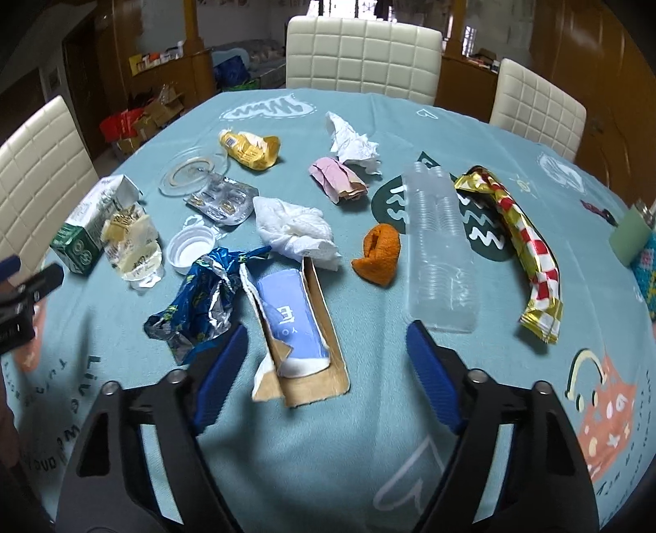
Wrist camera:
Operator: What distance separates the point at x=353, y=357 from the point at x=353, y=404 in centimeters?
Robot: I get 2.7 centimetres.
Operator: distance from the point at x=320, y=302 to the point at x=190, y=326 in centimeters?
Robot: It comes to 7.6 centimetres.
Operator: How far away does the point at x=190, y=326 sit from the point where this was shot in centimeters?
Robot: 12.5 centimetres from the camera.
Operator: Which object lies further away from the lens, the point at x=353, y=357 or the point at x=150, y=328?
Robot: I think the point at x=353, y=357.
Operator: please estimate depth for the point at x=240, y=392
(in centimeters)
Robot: 11.6 centimetres from the camera.
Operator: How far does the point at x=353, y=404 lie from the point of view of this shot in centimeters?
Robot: It's about 11.5 centimetres away.
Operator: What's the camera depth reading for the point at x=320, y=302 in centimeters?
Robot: About 14.1 centimetres.
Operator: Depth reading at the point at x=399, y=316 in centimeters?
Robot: 14.7 centimetres from the camera.
